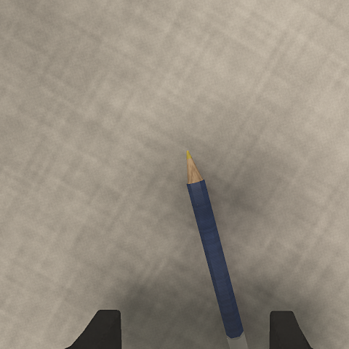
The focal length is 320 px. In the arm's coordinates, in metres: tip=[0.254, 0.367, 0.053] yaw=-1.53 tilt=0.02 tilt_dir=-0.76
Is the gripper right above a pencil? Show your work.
Pencil: at (214, 256)
Going straight down, the gripper lands at: (201, 274)
Offset right in the picture ≈ 0.009 m
Offset up in the picture ≈ 0.015 m
Picture right, in the arm's axes = (cos(yaw), sin(yaw)) = (cos(-1.53), sin(-1.53)) = (0.041, -0.999)
Picture up, in the arm's axes = (-sin(yaw), cos(yaw)) = (0.999, 0.041)
Move = offset right × picture right + offset up × picture up = 0.009 × (0.041, -0.999) + 0.015 × (0.999, 0.041) = (0.015, -0.008) m
Goal = tip + move = (0.254, 0.367) + (0.015, -0.008) = (0.269, 0.359) m
Distance to move = √(0.015² + (-0.008)²) = 0.017 m
Lined up (within 0.02 m)? 0.017 < 0.02, so yes
